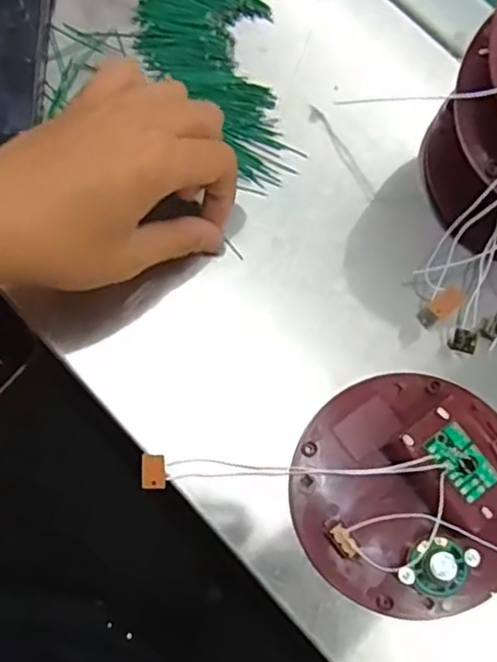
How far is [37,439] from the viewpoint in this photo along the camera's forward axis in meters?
0.510

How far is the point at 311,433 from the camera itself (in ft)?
1.119

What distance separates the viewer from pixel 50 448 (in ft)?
1.689

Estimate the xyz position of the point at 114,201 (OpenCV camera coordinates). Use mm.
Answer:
(-62, -59, 289)

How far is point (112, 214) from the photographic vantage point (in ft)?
0.957

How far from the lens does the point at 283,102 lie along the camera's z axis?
0.390 metres

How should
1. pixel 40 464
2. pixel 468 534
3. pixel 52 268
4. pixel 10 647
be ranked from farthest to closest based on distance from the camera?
pixel 40 464
pixel 10 647
pixel 468 534
pixel 52 268

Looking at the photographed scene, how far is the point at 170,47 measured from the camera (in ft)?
1.267

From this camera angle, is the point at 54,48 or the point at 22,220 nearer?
the point at 22,220

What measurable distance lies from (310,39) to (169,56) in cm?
8.9

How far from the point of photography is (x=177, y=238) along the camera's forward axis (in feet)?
1.119

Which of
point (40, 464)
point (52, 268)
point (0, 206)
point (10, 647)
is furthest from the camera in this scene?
point (40, 464)

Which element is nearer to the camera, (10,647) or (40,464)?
(10,647)

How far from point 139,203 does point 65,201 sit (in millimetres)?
36

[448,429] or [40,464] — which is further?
[40,464]

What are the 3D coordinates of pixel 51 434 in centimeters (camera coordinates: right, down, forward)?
(-16.5, 8.6, 51.6)

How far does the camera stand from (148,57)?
0.387 metres

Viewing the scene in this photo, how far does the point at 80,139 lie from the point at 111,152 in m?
0.015

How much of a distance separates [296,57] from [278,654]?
0.462 metres

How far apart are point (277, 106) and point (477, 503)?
0.816 feet

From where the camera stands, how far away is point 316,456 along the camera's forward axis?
0.338m

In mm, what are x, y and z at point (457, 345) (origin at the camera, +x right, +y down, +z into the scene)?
(110, 8, 352)
